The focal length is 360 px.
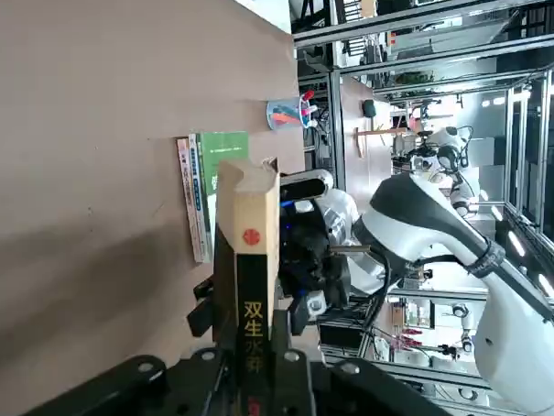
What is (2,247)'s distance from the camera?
0.367 m

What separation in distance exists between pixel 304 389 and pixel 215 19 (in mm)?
809

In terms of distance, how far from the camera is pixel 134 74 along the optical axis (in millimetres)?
541

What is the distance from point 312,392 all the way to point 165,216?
55.3 cm

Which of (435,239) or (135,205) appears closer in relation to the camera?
(435,239)

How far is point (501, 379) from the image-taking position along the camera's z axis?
444 mm

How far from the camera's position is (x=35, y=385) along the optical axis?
0.394 m

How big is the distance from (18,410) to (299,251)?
1.152 ft

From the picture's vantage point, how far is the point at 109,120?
19.53 inches

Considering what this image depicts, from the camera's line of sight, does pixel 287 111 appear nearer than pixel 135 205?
No

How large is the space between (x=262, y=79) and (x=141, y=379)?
94.8 cm

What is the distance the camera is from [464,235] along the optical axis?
1.308 ft

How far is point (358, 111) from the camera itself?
88.53 inches

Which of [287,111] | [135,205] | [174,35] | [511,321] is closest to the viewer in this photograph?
[511,321]

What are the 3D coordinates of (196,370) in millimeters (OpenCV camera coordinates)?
(-23, 47, 101)

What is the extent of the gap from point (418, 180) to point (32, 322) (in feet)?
1.522

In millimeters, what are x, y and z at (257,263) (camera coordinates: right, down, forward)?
(-6, 18, 113)

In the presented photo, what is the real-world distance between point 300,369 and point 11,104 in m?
0.432

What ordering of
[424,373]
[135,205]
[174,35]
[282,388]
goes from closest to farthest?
[282,388] < [135,205] < [174,35] < [424,373]

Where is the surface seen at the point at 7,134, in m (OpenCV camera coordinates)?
(-0.285, -0.078, 0.375)

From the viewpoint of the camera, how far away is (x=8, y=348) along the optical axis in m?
0.371

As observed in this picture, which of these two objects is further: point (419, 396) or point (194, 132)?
point (194, 132)

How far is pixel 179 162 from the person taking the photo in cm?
63.7
